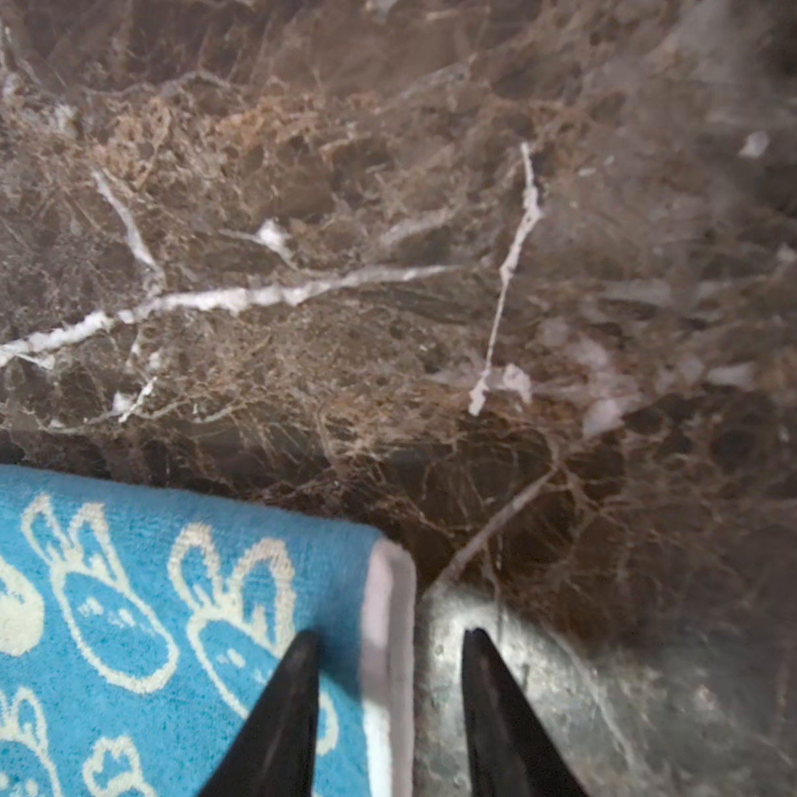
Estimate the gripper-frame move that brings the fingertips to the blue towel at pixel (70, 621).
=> Left 10.5 cm, down 4.2 cm, forward 4.1 cm.
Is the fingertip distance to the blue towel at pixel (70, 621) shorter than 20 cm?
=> Yes.
